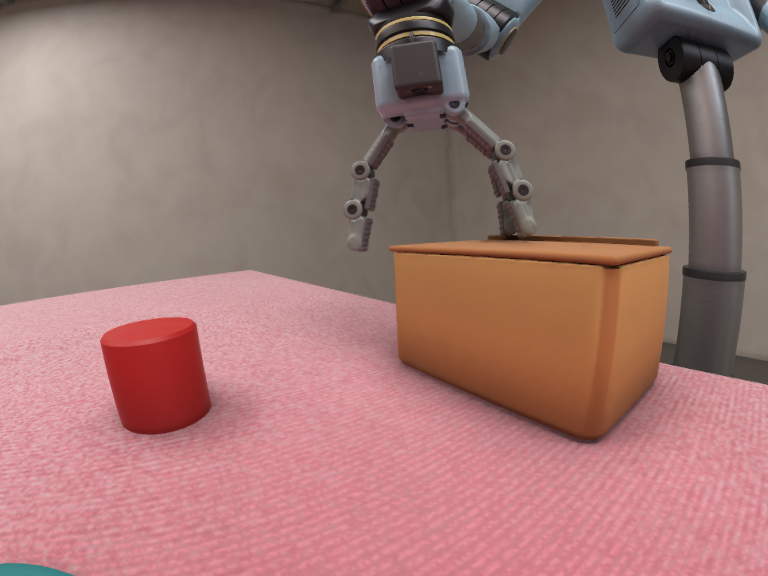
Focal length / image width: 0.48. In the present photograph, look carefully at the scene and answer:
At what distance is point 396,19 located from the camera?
0.742 feet

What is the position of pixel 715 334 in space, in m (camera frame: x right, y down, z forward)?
(0.603, 0.085, 0.476)

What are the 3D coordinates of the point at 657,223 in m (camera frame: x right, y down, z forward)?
(2.013, -0.475, 2.166)

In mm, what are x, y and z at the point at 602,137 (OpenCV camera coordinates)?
(1738, -1197, 2407)

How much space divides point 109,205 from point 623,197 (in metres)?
3.84

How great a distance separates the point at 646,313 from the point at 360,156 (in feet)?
11.01

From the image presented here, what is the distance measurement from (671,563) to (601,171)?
309.3cm

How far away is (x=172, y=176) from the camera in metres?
2.36

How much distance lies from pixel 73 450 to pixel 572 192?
10.690 feet

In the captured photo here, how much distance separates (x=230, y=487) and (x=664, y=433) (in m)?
0.20

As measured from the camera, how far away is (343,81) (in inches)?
120.24

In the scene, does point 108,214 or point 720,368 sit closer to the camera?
point 720,368

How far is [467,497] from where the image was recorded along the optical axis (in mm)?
118

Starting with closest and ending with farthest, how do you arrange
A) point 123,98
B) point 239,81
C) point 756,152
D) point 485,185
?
point 756,152 < point 123,98 < point 239,81 < point 485,185

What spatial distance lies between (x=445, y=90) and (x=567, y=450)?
0.23m

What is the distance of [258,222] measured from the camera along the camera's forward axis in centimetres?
279.8

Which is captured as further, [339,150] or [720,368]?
[339,150]

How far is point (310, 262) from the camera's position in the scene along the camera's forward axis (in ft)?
10.15

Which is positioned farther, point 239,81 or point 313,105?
point 313,105

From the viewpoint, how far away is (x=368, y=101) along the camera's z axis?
10.592ft

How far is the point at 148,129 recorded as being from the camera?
7.189 feet

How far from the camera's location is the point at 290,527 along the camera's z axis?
0.10m

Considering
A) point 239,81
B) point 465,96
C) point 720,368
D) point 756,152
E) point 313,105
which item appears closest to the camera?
point 465,96
